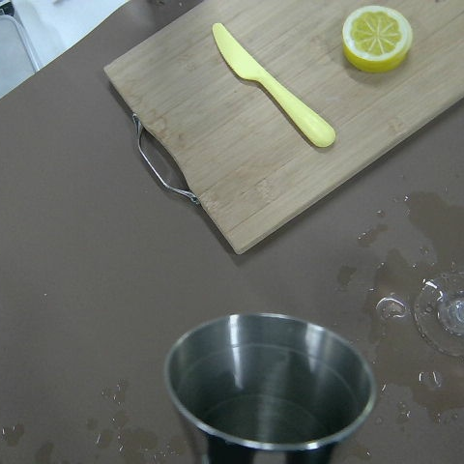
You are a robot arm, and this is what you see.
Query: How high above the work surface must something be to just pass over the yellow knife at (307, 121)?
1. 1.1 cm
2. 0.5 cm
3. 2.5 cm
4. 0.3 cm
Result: 3
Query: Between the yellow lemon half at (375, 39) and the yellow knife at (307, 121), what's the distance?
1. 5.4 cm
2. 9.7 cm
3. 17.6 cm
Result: 2
